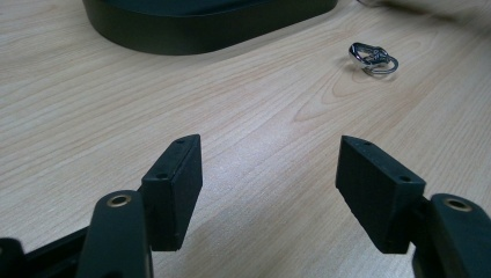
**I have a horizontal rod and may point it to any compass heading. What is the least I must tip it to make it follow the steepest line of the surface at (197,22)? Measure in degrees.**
approx. 83°

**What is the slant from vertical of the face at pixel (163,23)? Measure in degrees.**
approx. 7°

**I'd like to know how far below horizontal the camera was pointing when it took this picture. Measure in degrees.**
approx. 50°

